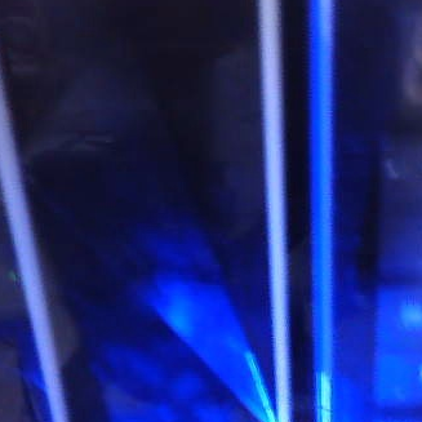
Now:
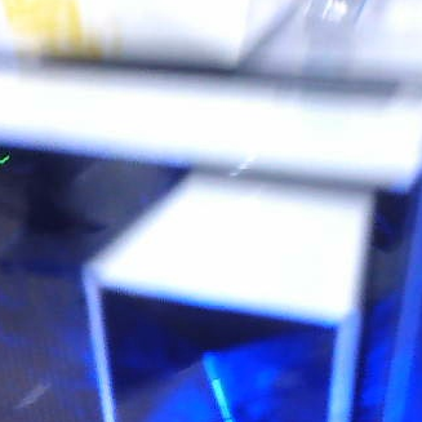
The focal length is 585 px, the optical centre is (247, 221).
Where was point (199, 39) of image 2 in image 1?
out of view
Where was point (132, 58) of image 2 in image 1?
out of view
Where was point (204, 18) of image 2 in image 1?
out of view
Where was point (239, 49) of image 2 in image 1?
out of view
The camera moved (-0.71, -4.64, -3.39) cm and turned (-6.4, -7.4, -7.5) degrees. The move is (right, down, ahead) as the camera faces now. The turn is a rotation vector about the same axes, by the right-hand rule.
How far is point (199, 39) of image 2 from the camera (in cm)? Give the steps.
In image 1: out of view, so can't triangulate
Depth by eye ≈ 13.9 cm
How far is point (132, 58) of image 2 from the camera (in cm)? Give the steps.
In image 1: out of view, so can't triangulate
Depth by eye ≈ 14.5 cm
